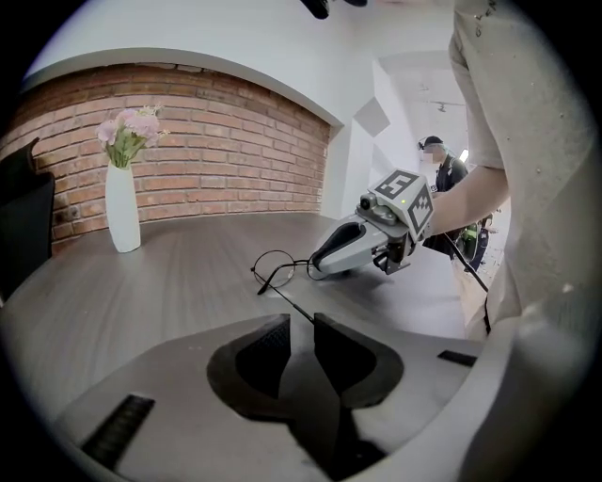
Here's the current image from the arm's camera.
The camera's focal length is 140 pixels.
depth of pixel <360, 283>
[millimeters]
216 millimeters.
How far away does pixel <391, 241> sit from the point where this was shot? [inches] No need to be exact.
7 inches.
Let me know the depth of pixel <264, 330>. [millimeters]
71 millimeters.
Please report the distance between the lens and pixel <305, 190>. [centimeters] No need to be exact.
100 centimeters.
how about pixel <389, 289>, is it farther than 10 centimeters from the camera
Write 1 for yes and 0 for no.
1
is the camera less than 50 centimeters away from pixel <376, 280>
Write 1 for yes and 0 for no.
1
